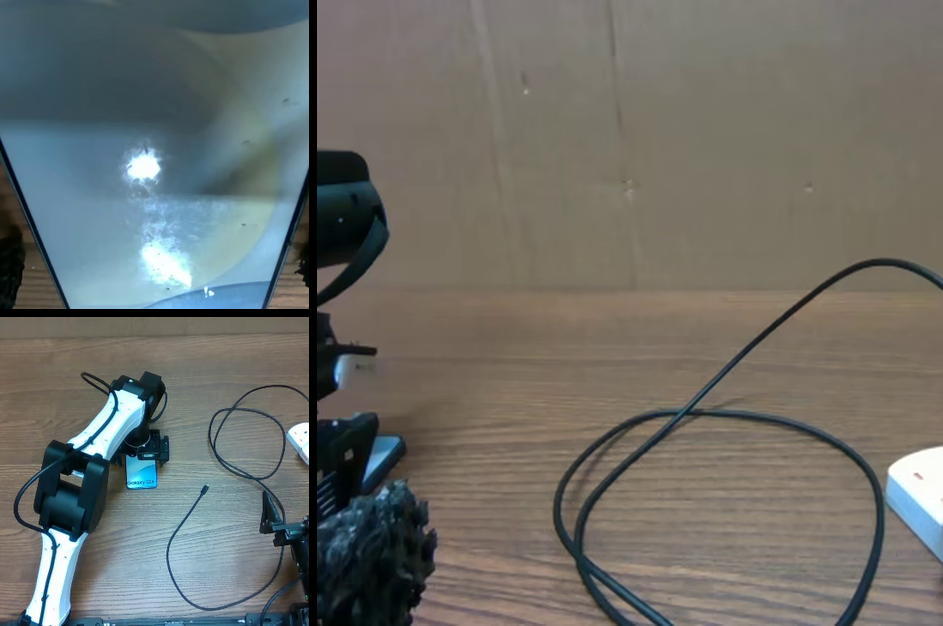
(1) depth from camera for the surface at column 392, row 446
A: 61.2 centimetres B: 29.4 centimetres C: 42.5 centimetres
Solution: C
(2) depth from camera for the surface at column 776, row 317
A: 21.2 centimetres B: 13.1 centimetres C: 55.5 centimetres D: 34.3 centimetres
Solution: C
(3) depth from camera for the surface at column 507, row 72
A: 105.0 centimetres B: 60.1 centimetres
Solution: B
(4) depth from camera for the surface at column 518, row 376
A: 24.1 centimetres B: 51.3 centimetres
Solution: B
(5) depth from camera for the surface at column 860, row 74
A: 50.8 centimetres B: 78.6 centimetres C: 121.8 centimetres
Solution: A
